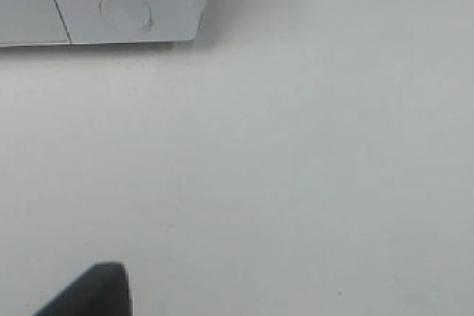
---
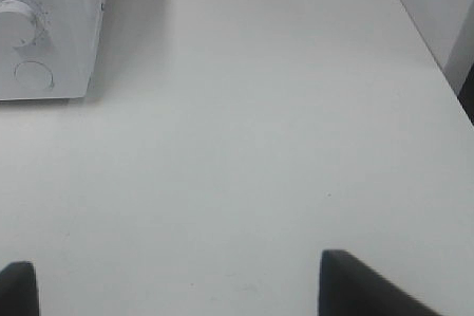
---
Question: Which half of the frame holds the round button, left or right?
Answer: Left.

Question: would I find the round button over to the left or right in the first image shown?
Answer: Left.

